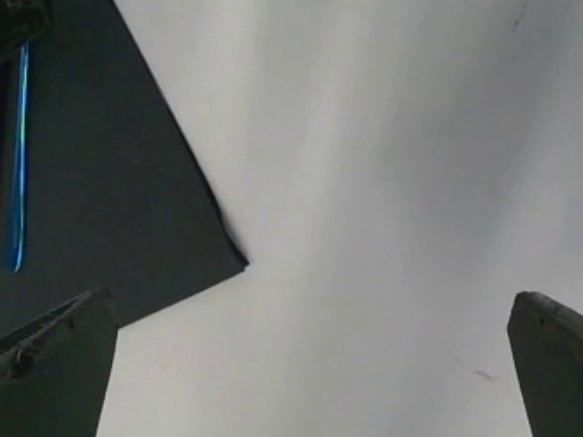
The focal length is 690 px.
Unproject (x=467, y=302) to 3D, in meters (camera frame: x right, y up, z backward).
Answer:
(0.064, -0.031, -0.247)

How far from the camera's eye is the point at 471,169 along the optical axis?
0.234 metres

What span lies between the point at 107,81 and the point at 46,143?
0.155ft

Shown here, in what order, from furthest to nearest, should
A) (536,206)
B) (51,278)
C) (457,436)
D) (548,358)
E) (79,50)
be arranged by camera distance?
(51,278) > (79,50) > (457,436) > (536,206) > (548,358)

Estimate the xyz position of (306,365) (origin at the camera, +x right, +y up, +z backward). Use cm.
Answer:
(0.6, -6.1, -28.5)

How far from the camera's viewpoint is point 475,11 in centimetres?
22.1

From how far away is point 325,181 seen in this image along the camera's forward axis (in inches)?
10.21

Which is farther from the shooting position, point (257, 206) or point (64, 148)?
point (64, 148)

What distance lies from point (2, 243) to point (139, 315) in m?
0.085

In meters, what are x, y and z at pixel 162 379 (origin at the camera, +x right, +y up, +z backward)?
(-0.060, -0.076, -0.324)

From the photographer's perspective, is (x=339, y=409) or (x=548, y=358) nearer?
(x=548, y=358)

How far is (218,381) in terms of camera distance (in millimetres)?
309

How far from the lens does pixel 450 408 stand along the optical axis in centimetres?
26.1

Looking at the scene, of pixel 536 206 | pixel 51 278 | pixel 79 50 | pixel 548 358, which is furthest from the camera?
pixel 51 278

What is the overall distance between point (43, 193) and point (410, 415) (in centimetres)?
19.4

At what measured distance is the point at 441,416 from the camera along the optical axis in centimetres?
26.4

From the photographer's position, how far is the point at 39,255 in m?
0.336

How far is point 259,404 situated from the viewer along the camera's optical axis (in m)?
0.302

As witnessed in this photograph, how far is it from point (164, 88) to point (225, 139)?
0.034 m

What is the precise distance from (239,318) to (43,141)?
0.122m

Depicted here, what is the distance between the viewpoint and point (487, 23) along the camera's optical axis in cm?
22.0

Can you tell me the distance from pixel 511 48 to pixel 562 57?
16 millimetres

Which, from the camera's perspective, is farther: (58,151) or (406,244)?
(58,151)
